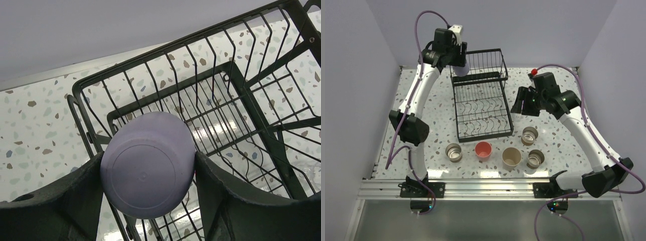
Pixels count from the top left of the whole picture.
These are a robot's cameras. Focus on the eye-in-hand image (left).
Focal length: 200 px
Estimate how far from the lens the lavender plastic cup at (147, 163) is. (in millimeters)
109 millimeters

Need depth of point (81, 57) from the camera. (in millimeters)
444 millimeters

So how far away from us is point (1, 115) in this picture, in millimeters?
427 millimeters

